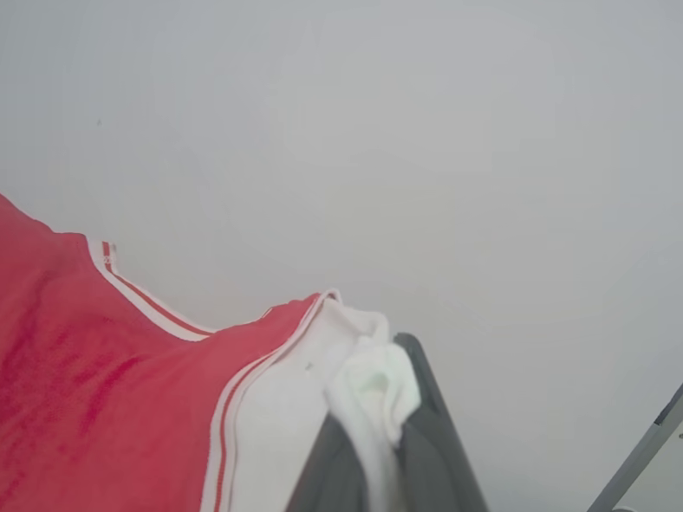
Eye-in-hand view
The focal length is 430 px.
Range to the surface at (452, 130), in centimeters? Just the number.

42.1

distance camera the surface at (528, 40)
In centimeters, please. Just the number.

36.9

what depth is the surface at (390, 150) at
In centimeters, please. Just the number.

45.0

